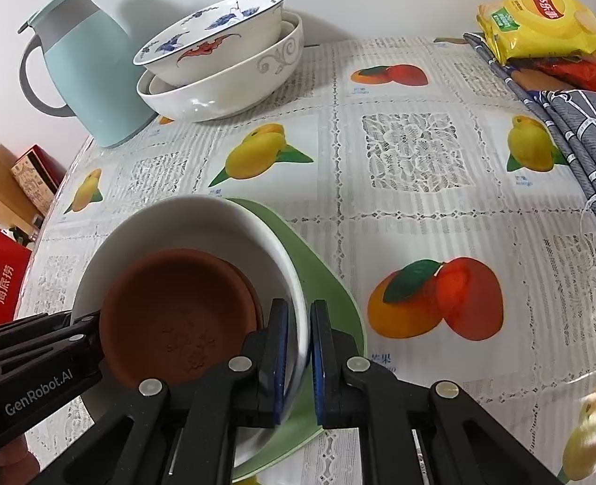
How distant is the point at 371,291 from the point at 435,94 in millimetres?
209

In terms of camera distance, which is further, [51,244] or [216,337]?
[51,244]

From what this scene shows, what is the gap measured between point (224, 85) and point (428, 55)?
251mm

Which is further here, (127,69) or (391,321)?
(127,69)

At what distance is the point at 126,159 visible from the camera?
11.89 inches

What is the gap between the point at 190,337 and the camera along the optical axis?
125mm

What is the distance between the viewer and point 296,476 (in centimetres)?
12.1

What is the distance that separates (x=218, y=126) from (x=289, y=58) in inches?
4.10

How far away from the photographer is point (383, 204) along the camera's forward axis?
189 mm

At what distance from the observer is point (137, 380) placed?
103 mm

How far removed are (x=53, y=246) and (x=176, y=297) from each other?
28.9 cm

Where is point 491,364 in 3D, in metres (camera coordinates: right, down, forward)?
(0.109, 0.069, 0.125)

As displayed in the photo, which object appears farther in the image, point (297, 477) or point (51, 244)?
point (51, 244)

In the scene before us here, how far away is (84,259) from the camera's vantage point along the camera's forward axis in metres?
0.239

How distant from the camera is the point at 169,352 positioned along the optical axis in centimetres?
11.9

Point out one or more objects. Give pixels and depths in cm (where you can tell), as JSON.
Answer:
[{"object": "blue-patterned bowl", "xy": [217, 32], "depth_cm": 18.4}, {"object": "green plate", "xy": [331, 282]}, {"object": "brown clay dish", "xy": [175, 318], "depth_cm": 12.7}, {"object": "large white bowl", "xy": [227, 93], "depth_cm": 22.5}, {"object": "pale blue jug", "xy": [87, 65], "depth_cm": 23.0}]

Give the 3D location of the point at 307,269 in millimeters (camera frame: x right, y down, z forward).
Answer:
(4, 12, 133)

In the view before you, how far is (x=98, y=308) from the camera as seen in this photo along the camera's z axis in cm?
12.7
